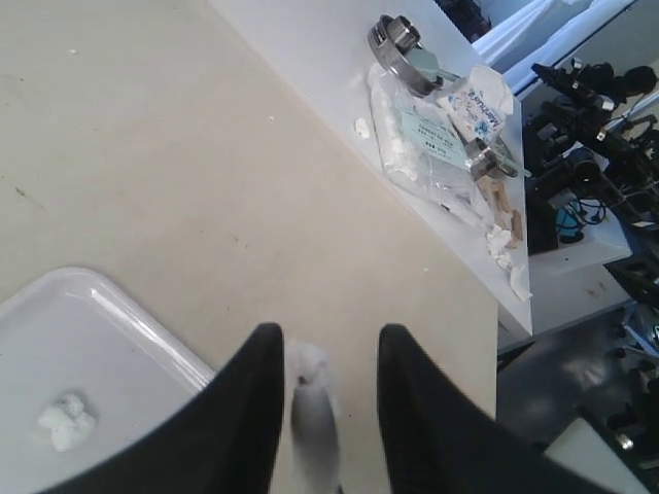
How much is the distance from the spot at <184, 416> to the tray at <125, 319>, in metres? about 0.311 m
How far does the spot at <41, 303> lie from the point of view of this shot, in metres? about 0.330 m
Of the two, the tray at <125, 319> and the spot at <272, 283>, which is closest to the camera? the tray at <125, 319>
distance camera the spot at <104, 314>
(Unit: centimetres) about 35.5 cm
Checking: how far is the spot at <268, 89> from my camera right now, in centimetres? about 71.0 cm
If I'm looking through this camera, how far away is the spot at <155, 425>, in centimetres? about 33.5 cm
